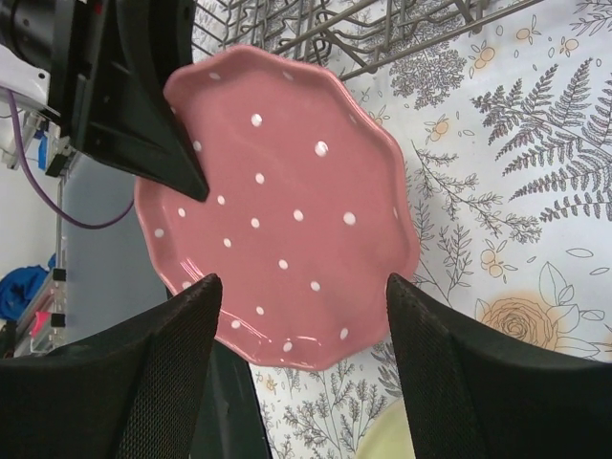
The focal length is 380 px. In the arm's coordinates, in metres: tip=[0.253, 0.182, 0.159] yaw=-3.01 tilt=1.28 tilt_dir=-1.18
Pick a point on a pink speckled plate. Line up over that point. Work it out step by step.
Pink speckled plate: pixel (302, 229)
Spot straight below the gripper: (446, 312)
Gap right in the picture ≈ -0.042 m
Gap up in the picture ≈ 0.044 m
Picture right, in the arm's axes = (cos(yaw), sin(yaw)) = (cos(-3.01), sin(-3.01)) = (-0.991, -0.131)
Picture up, in the arm's axes = (-sin(yaw), cos(yaw)) = (0.131, -0.991)
Move = gap right * picture right + gap up * picture up = -0.042 * (-0.991, -0.131) + 0.044 * (0.131, -0.991) = (0.047, -0.038) m
New position = tip + move = (0.253, 0.182) + (0.047, -0.038) = (0.300, 0.144) m
Length of the move = sqrt(0.047^2 + (-0.038)^2) = 0.060 m
Lined up already (within 0.02 m)? 0.060 >= 0.02, so no
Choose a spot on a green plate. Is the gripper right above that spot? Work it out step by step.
Green plate: pixel (387, 440)
Spot straight below the gripper: (446, 312)
Gap right in the picture ≈ -0.047 m
Gap up in the picture ≈ -0.084 m
Picture right, in the arm's axes = (cos(yaw), sin(yaw)) = (cos(-3.01), sin(-3.01)) = (-0.991, -0.131)
Picture up, in the arm's axes = (-sin(yaw), cos(yaw)) = (0.131, -0.991)
Move = gap right * picture right + gap up * picture up = -0.047 * (-0.991, -0.131) + (-0.084) * (0.131, -0.991) = (0.036, 0.089) m
New position = tip + move = (0.253, 0.182) + (0.036, 0.089) = (0.289, 0.271) m
Length of the move = sqrt(0.036^2 + 0.089^2) = 0.096 m
Lined up (within 0.02 m)? 0.096 >= 0.02, so no
